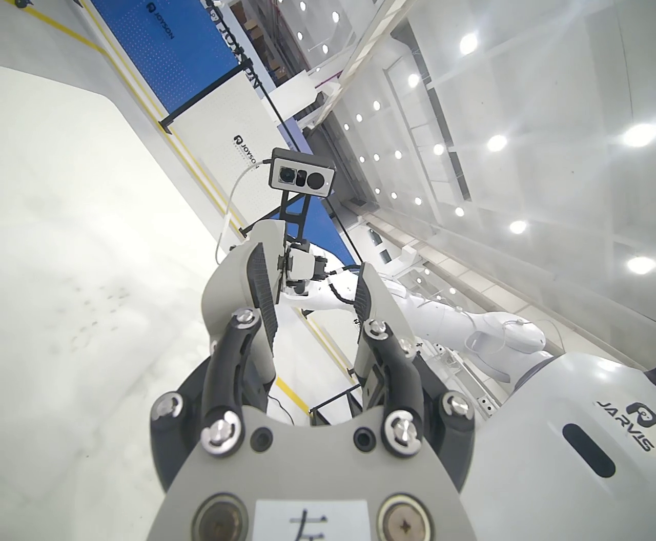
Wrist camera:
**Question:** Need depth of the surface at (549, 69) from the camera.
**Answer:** Around 154.1 in

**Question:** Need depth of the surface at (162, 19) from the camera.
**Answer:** Around 82.2 in

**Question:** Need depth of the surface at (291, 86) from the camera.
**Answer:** Around 276.4 in

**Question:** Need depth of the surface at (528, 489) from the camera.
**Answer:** Around 11.0 in

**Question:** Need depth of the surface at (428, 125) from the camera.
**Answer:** Around 254.2 in

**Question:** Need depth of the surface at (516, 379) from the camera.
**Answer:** Around 17.8 in

